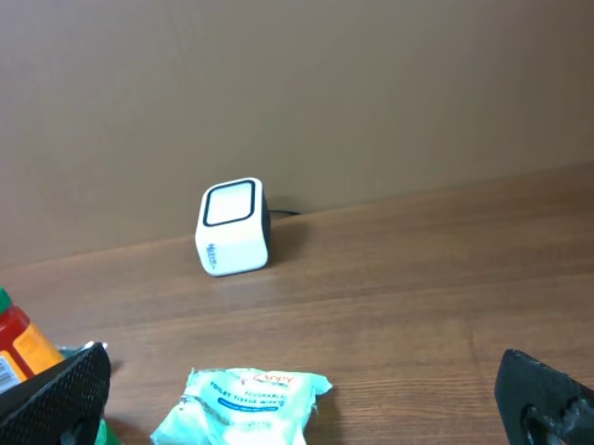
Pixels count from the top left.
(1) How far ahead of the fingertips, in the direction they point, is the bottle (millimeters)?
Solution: 131
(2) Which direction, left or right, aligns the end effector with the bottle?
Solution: left
